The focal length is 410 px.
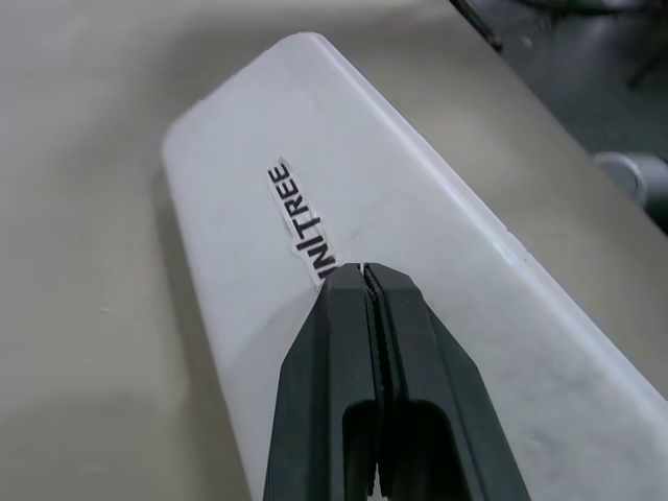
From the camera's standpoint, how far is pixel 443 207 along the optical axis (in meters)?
0.104

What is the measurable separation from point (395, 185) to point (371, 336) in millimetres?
55

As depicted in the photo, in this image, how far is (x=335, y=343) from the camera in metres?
0.066

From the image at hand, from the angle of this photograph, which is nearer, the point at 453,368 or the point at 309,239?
the point at 453,368

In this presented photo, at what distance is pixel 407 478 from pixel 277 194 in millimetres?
91

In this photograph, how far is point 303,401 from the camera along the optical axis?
6.0 cm

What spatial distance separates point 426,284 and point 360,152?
0.147ft

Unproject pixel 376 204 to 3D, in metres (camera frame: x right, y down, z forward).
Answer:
(0.012, -0.013, 0.113)

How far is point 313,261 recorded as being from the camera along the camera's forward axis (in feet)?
0.370

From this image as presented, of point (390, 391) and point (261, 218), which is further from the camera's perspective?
point (261, 218)

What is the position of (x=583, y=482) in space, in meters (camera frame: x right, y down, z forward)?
(0.048, 0.044, 0.076)

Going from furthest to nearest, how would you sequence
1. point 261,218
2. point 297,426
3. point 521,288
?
point 261,218 → point 521,288 → point 297,426

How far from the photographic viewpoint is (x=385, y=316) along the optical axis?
0.074 meters

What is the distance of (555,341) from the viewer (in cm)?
8.3

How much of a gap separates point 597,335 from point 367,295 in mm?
47

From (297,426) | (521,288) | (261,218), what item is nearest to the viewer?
(297,426)

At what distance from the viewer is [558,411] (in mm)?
81

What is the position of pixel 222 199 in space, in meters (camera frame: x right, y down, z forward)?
(-0.038, -0.018, 0.142)

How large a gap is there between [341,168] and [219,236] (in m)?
0.047

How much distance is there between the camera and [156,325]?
0.477 ft

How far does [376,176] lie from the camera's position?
116 mm

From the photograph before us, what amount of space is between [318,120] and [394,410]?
0.097m

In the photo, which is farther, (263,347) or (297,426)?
(263,347)
